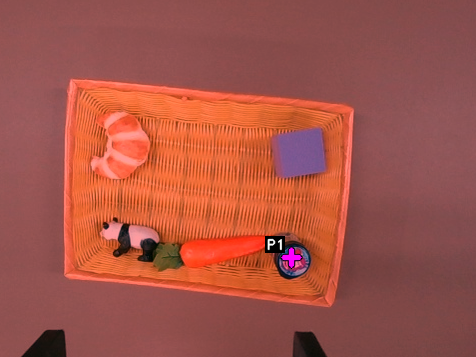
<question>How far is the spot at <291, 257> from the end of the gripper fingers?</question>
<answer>I'd put it at 37.6 centimetres.</answer>
